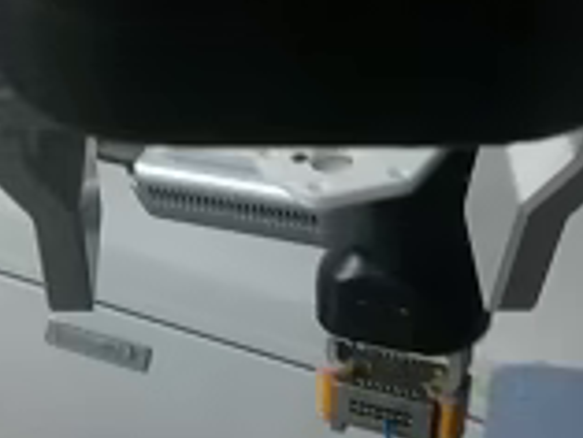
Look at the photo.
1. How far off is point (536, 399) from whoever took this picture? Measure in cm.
113.2 centimeters
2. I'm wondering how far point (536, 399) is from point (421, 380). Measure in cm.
69.1 centimeters
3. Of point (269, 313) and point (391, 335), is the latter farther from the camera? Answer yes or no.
no
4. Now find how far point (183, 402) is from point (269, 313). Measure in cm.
20.6 centimeters
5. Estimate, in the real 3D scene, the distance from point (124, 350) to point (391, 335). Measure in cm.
76.2 centimeters
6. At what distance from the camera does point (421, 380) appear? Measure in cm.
47.6 centimeters
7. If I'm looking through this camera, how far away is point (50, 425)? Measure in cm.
119.6 centimeters
